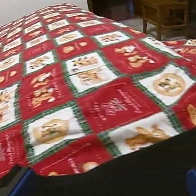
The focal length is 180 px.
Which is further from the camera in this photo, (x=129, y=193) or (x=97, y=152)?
(x=97, y=152)

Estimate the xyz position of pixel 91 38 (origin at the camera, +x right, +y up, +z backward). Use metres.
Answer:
(-0.019, 0.165, -0.482)

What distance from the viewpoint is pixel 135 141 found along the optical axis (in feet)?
0.659

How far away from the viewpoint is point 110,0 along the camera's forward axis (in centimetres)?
372.6

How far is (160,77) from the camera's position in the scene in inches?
11.51

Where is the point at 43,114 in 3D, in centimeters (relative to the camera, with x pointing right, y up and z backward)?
(-8.7, -2.4, -27.7)

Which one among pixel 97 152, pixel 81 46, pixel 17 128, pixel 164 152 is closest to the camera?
pixel 164 152

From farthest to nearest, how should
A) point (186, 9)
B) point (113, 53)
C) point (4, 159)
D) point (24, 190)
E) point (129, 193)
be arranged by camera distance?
1. point (186, 9)
2. point (113, 53)
3. point (4, 159)
4. point (129, 193)
5. point (24, 190)

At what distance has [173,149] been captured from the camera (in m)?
0.171

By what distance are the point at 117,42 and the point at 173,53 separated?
15.3 centimetres

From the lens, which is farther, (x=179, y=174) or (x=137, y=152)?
(x=137, y=152)

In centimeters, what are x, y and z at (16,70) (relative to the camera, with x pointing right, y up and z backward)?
(-20.9, 7.3, -43.0)

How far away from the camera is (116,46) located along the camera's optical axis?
0.418 meters

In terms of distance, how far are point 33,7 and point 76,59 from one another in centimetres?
193.0

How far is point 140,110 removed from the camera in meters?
0.244

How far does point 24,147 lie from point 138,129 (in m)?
0.157

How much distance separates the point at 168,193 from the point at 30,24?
0.862 metres

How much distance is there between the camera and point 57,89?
32.2cm

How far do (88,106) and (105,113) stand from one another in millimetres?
29

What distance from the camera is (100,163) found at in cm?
19.4

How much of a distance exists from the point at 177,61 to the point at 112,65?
0.126 meters

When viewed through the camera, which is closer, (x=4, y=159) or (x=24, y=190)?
(x=24, y=190)

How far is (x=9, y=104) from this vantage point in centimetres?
32.5
